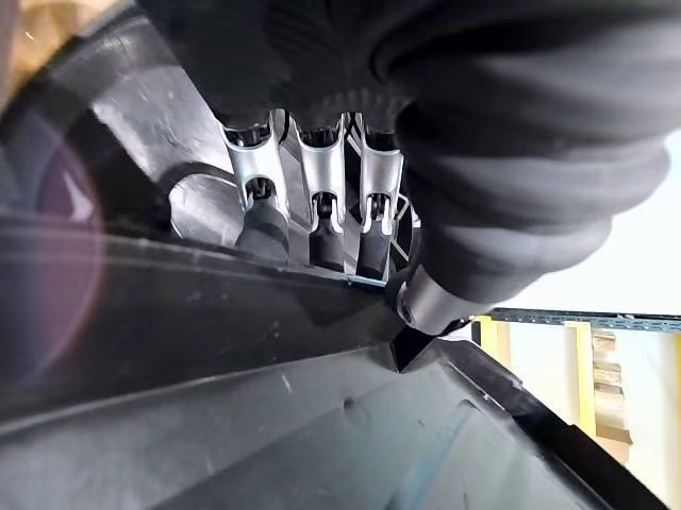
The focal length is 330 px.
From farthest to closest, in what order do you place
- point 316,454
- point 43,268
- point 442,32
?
point 316,454 → point 43,268 → point 442,32

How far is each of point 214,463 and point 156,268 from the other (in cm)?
5.5

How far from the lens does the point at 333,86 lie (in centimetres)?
7.1

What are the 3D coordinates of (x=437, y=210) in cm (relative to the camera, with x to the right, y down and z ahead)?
(1.9, -1.3, 6.9)

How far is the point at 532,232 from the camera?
6.2 centimetres

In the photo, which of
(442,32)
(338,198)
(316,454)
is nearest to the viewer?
(442,32)

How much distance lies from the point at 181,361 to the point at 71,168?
107 mm

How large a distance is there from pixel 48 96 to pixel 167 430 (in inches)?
5.66

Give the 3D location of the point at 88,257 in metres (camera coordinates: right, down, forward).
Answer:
(-0.061, -0.004, 0.078)

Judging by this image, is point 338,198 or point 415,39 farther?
point 338,198

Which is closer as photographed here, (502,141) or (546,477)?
(502,141)

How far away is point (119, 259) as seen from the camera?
82 mm

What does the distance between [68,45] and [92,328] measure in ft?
0.46

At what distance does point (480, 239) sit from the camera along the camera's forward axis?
6.7 centimetres

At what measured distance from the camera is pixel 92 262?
0.08 m

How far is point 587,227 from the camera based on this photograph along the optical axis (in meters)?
0.06

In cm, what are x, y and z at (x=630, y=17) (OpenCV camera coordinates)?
(3.3, -3.0, 3.8)

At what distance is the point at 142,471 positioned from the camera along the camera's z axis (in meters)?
0.08

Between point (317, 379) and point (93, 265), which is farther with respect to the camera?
point (317, 379)

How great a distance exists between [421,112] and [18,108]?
0.16 metres

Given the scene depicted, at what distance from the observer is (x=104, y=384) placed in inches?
3.39

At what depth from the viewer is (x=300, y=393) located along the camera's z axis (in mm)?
128

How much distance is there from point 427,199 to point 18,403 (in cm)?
9.7
